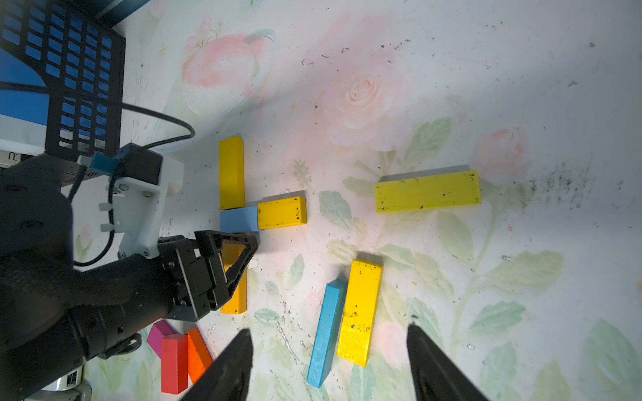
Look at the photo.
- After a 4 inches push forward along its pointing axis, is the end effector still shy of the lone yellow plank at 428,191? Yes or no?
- Yes
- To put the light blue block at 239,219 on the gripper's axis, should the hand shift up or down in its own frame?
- Down
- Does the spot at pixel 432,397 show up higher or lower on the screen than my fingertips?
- Lower
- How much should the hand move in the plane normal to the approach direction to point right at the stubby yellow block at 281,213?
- 1.9 inches left; 1.4 inches down
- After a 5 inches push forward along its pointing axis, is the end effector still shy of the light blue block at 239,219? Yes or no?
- Yes
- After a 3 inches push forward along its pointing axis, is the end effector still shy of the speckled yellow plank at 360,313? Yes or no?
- Yes
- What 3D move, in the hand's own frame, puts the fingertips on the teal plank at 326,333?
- 0.1 inches right; 4.5 inches down; 3.2 inches forward
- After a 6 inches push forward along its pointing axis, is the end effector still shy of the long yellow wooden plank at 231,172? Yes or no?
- Yes
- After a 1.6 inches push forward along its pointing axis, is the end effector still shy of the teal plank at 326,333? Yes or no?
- Yes
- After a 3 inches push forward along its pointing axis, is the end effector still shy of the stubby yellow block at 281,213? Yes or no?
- Yes
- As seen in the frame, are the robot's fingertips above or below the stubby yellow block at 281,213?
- Below
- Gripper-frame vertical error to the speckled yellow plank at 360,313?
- 3.8 inches down
